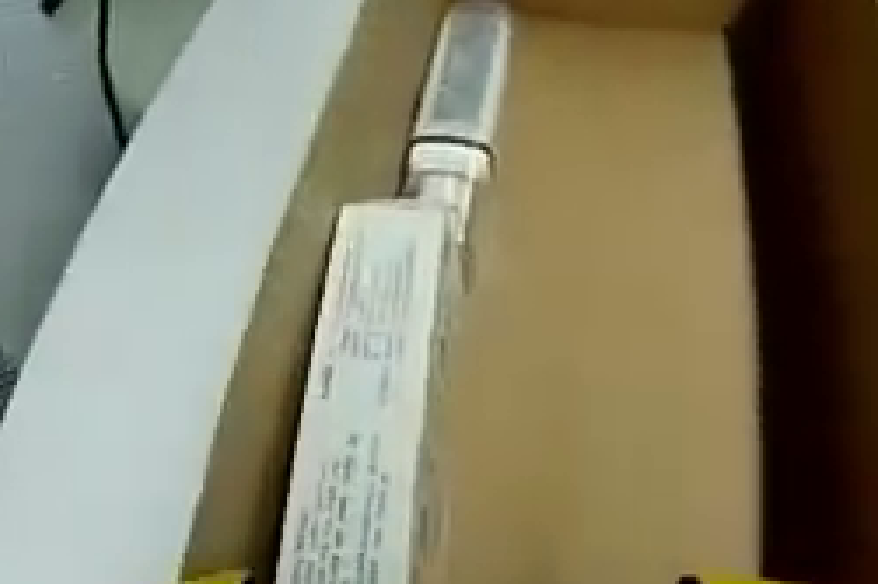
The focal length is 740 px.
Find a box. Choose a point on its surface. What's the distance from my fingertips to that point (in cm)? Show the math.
Where the fingertips would meet: pixel (530, 560), depth ≈ 12.8 cm
Box: pixel (362, 533), depth ≈ 14.2 cm
Forward = object depth − fingertip depth = 14.2 − 12.8 = 1.4 cm
Right of the fingertips ≈ -3.3 cm
Down from the fingertips ≈ 0.0 cm
Straight-line distance = √(forward² + right² + down²) = √(1.4² + (-3.3)² + 0.0²) = 3.6 cm
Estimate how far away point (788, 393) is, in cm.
21.3
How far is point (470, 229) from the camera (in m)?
0.242
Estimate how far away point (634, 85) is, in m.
0.292
